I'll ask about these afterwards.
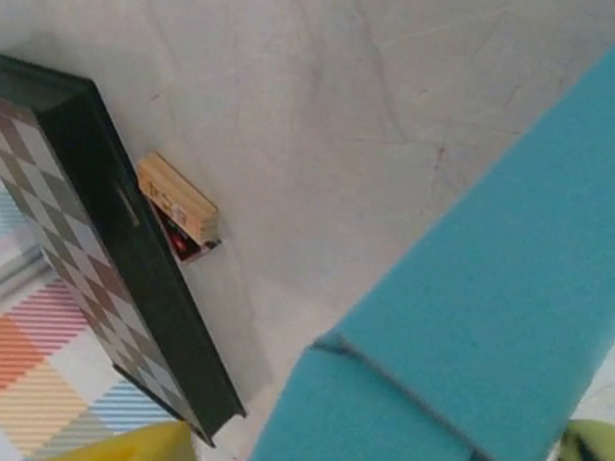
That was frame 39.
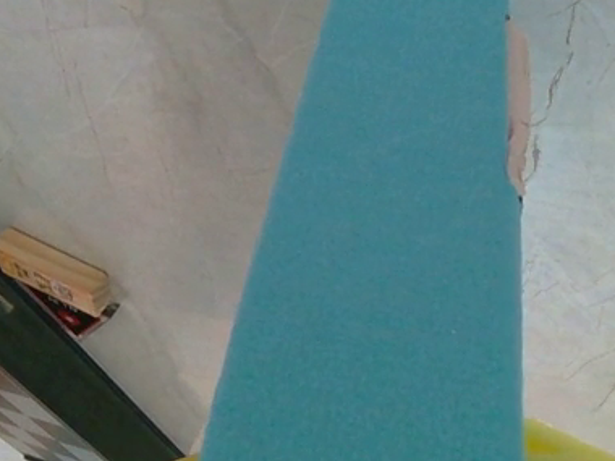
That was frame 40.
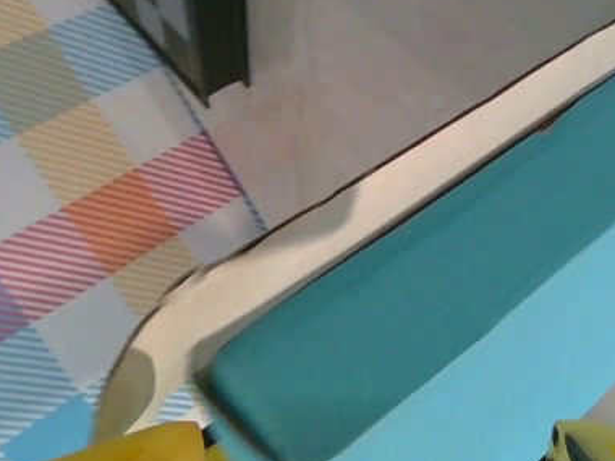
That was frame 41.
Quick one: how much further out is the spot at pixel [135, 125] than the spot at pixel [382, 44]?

37.5 centimeters.

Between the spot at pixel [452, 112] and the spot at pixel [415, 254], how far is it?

23.0 centimeters.

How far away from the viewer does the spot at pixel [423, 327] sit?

11.9 centimeters.

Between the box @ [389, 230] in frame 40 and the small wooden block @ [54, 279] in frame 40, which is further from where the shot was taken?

The small wooden block.

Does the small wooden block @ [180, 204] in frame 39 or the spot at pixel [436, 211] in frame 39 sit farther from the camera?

The small wooden block @ [180, 204] in frame 39.

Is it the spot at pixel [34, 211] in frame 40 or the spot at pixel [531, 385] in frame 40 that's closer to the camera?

The spot at pixel [531, 385] in frame 40.

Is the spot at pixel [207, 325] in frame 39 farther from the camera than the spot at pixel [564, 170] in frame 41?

Yes.

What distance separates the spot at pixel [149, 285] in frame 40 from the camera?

33.9 centimeters.

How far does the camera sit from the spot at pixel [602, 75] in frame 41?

15.1 centimeters.

